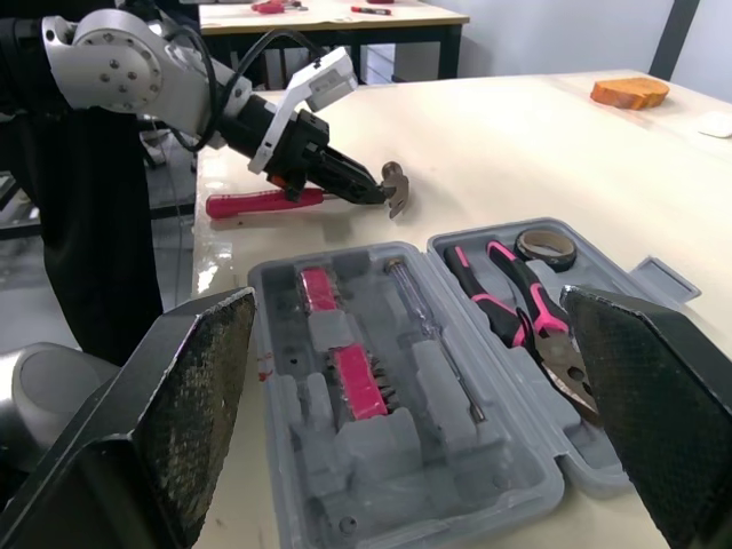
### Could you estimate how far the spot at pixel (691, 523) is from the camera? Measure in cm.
About 6.3 cm.

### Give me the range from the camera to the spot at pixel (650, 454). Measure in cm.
Maybe 7.1 cm.

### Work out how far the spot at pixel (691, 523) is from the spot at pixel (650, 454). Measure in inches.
approx 0.4 in

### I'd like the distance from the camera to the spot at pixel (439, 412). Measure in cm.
Roughly 22.1 cm from the viewpoint.

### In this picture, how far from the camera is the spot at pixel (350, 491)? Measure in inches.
Its depth is about 7.6 in.

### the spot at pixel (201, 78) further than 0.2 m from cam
Yes.

